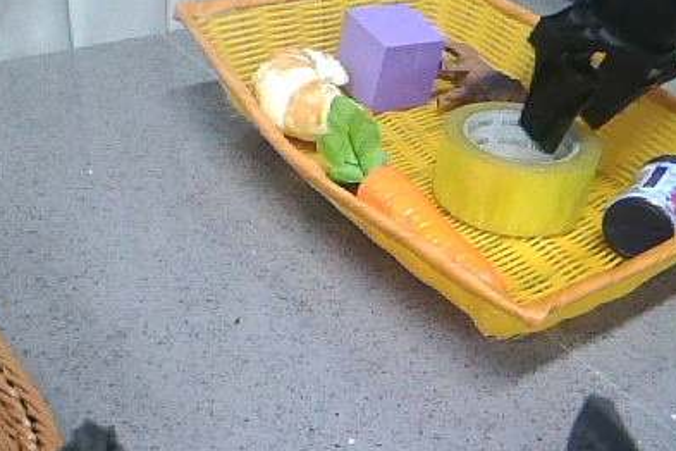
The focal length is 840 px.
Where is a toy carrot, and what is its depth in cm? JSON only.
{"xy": [351, 147], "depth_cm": 57.2}
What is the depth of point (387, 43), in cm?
63.7
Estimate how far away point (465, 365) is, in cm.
48.2
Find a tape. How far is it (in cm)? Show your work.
Position in the image: (496, 179)
Opposite edges: (439, 147), (583, 192)
Apparent size = sqrt((583 - 439)^2 + (192 - 147)^2) = 151 px
Physical size ≈ 10.1 cm
Depth = focal length * physical size / apparent size = 840 * 10.1 / 151 = 56.2 cm
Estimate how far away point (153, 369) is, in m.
0.46
